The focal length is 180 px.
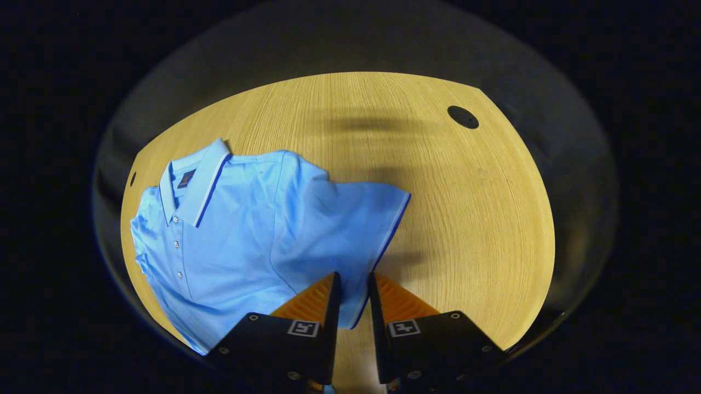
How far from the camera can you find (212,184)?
145 millimetres

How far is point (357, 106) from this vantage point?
0.177 metres

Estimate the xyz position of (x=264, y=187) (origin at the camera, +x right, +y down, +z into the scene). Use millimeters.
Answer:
(-80, -15, 146)

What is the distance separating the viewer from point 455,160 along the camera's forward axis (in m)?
0.151

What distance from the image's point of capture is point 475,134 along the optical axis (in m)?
0.163

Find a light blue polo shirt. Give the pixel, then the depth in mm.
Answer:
(235, 241), 134 mm

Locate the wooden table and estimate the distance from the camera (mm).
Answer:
(465, 219), 132 mm

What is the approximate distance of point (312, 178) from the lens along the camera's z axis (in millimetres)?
148

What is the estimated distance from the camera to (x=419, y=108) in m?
0.176

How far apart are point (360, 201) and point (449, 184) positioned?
0.086m

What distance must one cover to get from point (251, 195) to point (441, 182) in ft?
0.578

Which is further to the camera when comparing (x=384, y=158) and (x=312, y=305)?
(x=384, y=158)

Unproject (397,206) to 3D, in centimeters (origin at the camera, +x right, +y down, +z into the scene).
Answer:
(3.7, 0.5, 13.9)

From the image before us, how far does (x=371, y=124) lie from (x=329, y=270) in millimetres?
163

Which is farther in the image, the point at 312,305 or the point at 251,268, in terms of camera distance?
the point at 251,268

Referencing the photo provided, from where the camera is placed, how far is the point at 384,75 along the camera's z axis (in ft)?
0.664

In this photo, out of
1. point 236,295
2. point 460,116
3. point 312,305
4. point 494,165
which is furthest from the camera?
point 460,116

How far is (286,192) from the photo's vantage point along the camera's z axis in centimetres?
14.3

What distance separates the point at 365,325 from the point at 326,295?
0.193ft
